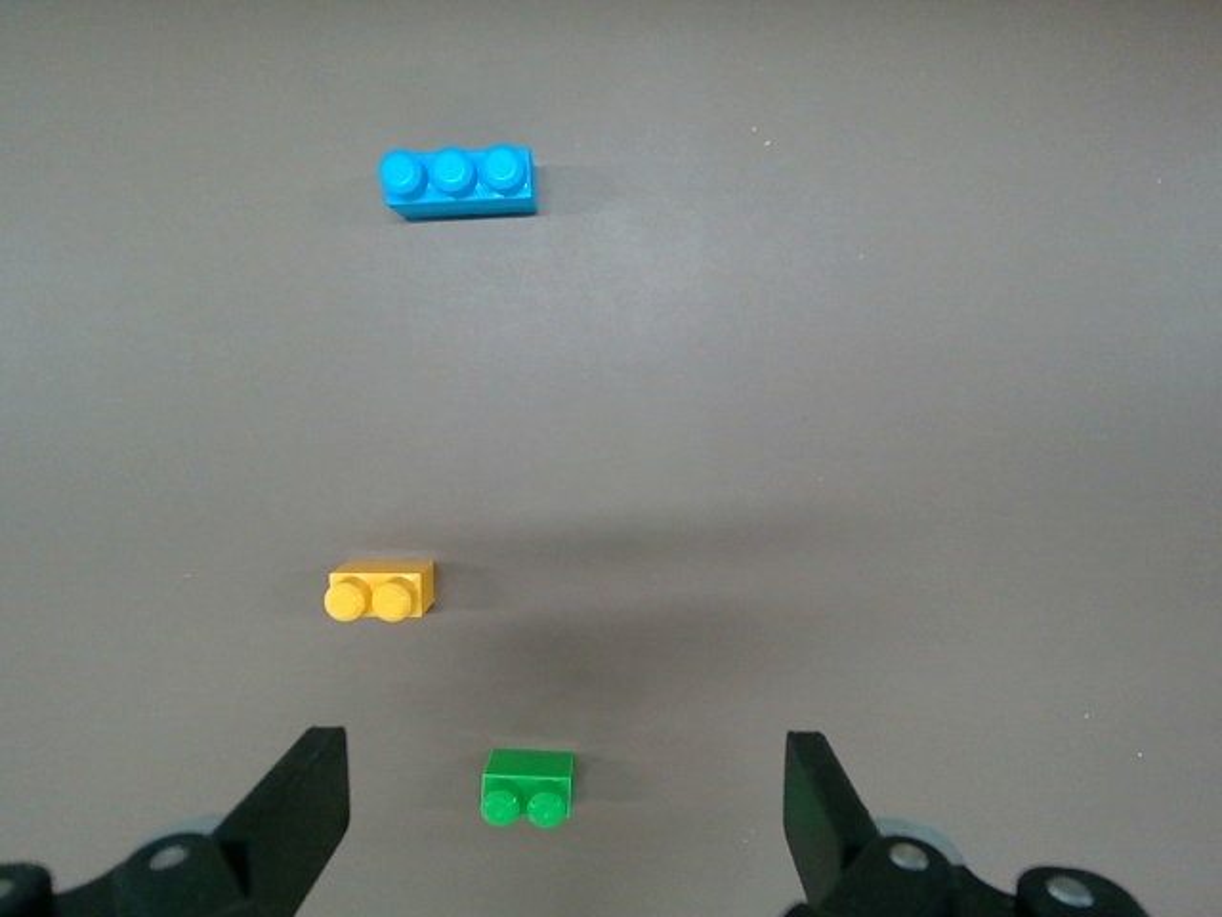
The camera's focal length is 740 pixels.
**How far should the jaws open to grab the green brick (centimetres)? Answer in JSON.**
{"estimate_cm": 6.5}

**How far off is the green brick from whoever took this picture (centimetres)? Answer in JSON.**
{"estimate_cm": 51.5}

